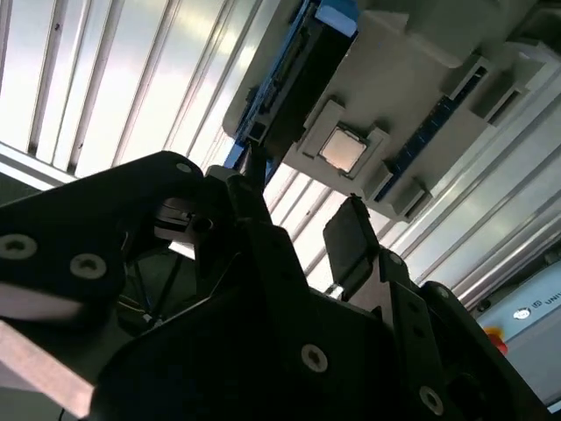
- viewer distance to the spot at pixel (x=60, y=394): 5.9 cm
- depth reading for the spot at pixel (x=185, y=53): 30.2 cm
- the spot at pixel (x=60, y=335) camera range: 6.0 cm
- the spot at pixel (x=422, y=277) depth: 41.9 cm
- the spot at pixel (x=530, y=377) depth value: 45.4 cm
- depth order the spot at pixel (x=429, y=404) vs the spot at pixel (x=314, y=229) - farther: The spot at pixel (x=314, y=229)
